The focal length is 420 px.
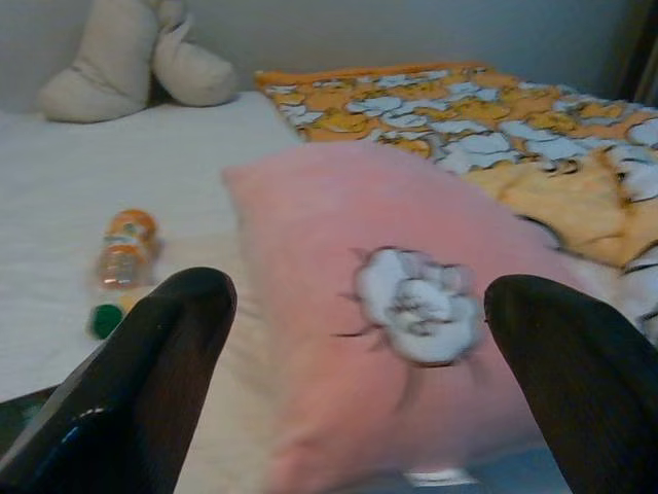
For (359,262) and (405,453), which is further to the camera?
(359,262)

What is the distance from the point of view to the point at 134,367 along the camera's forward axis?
6.1 centimetres

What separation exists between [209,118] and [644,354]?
99.8cm

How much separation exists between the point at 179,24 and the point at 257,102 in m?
0.25

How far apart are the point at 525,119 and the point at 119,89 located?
0.91 metres

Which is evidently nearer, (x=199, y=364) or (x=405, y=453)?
(x=199, y=364)

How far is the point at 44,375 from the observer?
1.153 feet

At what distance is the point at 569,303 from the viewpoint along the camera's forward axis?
7.9 centimetres

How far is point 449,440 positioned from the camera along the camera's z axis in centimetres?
19.8

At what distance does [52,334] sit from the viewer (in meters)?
0.39

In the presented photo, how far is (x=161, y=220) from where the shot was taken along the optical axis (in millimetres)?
572

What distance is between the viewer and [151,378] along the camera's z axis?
0.204ft

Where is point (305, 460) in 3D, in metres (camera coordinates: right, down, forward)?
(-0.011, 0.096, 0.188)

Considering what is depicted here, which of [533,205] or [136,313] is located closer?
[136,313]

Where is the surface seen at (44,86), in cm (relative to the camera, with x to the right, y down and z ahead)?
(-65.8, -37.2, 96.7)

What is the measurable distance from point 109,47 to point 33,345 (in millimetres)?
817

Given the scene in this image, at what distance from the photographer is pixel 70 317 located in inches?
16.27

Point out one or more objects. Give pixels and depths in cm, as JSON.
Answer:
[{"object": "small bottle", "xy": [126, 250], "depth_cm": 45.3}]
